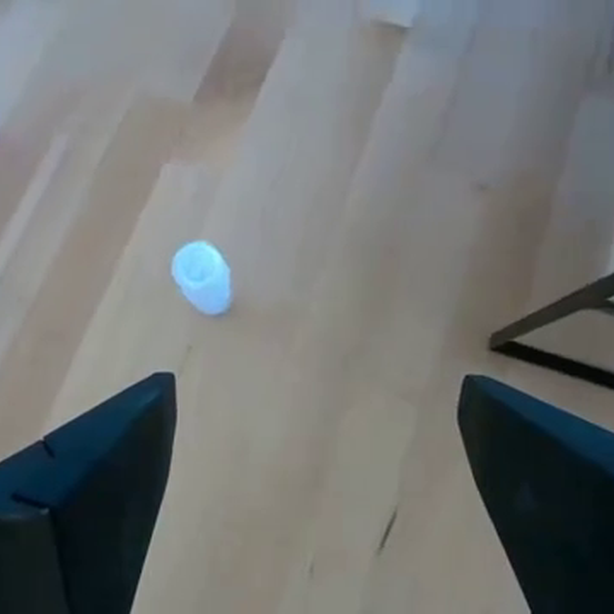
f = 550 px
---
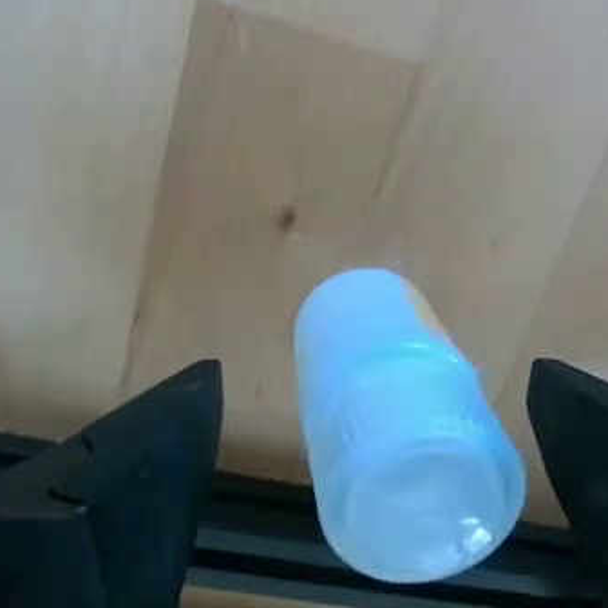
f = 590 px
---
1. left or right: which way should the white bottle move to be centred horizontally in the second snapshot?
Left
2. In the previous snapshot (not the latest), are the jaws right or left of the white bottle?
Right
